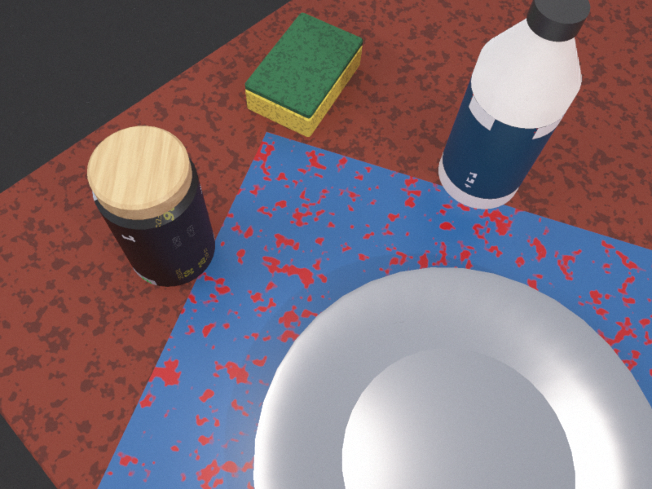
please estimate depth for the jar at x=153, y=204 33.0 cm
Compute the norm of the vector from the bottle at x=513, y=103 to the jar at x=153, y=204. 21.4 cm
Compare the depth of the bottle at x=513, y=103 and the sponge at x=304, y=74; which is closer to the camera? The bottle
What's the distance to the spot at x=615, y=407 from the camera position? 38.8 cm
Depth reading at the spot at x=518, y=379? 40.4 cm
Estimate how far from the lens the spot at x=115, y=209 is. 33.2 cm
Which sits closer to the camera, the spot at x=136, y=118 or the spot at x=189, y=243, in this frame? The spot at x=189, y=243
